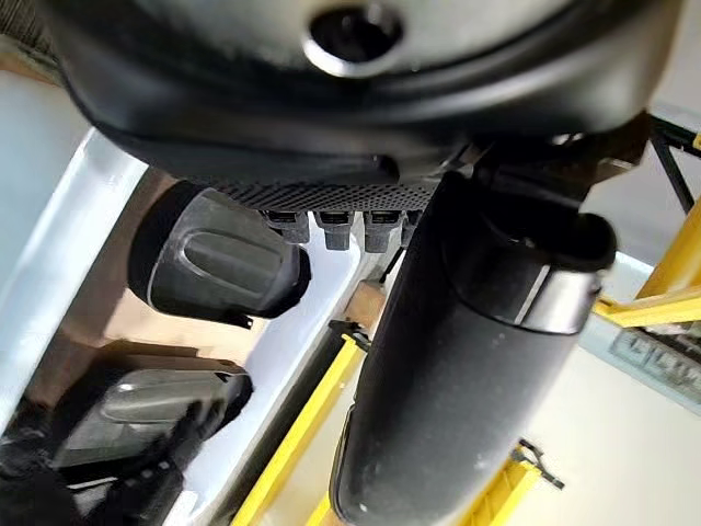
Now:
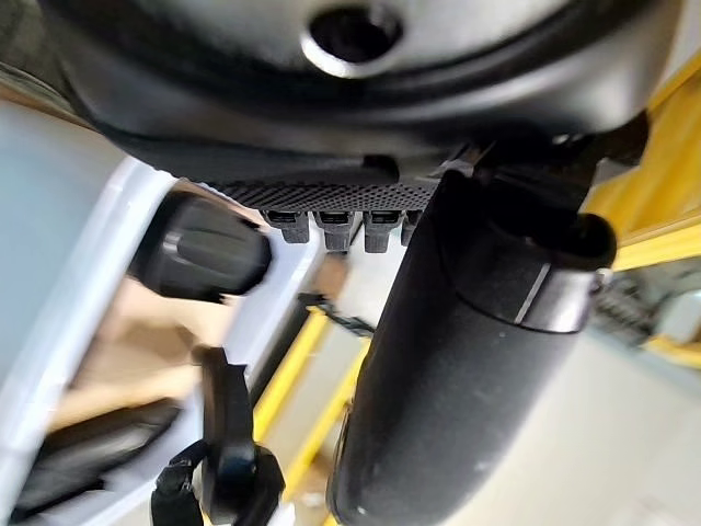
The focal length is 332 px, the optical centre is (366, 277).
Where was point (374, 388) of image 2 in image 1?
on the gripper
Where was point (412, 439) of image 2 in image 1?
on the gripper
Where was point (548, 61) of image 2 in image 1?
on the gripper
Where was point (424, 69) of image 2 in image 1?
on the gripper
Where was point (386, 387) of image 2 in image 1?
on the gripper
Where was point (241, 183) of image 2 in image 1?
on the gripper
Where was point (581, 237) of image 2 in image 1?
on the gripper
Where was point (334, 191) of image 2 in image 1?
on the gripper
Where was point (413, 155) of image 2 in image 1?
on the gripper
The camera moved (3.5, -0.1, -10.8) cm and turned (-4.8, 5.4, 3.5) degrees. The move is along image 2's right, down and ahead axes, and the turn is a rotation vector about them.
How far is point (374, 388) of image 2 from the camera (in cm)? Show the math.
Same point in image 1: it moves with the camera, so can't triangulate
Depth by eye ≈ 8.7 cm
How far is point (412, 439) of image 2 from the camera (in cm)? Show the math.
Same point in image 1: it moves with the camera, so can't triangulate
Depth by eye ≈ 8.5 cm
